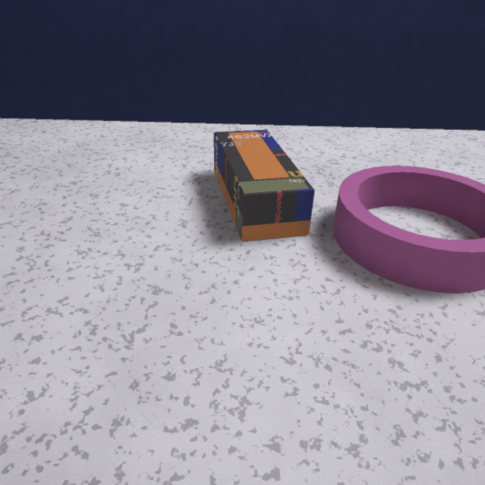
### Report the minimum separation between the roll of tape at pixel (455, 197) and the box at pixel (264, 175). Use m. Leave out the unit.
0.015

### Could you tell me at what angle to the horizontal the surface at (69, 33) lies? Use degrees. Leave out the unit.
90

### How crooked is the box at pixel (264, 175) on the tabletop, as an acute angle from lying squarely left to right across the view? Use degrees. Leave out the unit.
78

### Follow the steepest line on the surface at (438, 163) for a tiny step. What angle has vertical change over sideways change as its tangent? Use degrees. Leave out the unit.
0

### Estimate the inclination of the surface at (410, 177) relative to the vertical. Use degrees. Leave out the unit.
0

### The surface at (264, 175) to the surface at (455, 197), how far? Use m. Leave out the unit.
0.118

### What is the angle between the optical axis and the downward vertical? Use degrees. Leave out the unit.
56

